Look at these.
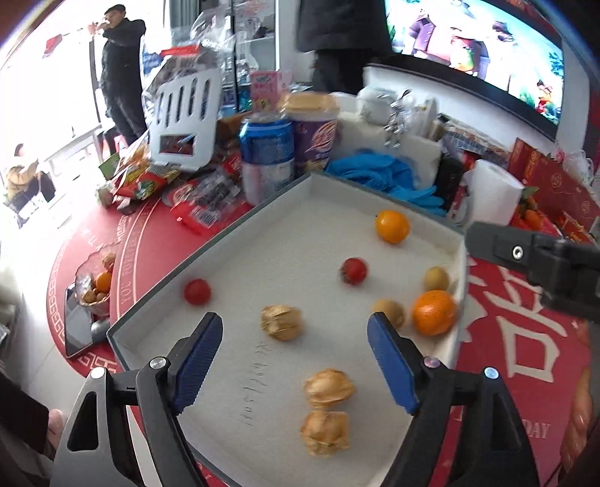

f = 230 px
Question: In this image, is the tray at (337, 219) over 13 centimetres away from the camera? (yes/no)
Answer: yes

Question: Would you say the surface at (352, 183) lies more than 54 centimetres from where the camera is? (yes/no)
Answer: no

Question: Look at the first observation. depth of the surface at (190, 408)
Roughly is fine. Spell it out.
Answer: twelve centimetres

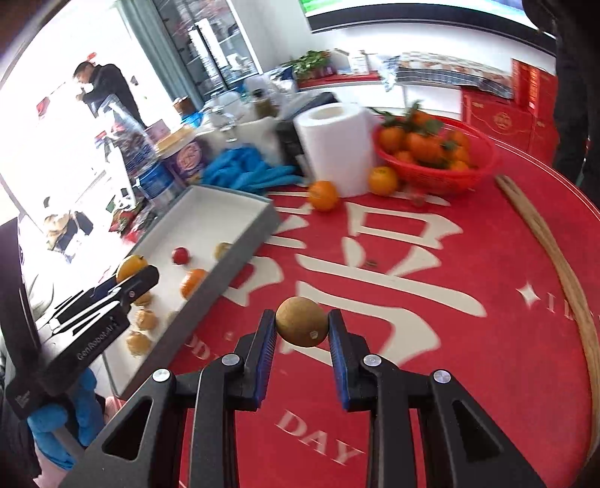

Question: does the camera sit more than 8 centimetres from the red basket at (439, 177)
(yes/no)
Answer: yes

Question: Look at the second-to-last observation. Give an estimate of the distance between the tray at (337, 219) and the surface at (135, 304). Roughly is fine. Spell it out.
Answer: twenty-two centimetres

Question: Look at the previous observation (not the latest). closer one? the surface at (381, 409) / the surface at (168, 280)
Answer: the surface at (381, 409)

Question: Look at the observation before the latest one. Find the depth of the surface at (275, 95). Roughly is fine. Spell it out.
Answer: twenty-five centimetres

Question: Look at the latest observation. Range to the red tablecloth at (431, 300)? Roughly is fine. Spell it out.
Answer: seventeen centimetres

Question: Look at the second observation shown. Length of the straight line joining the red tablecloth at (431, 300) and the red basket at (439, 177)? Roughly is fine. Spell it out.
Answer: twelve centimetres

